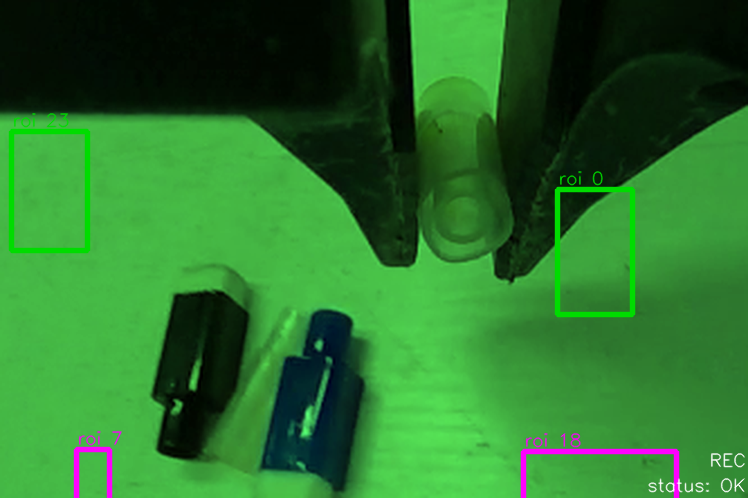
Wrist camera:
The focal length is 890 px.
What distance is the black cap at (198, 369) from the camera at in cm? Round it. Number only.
17

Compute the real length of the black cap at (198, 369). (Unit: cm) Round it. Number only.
4

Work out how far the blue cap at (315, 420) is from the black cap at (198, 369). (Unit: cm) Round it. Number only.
3

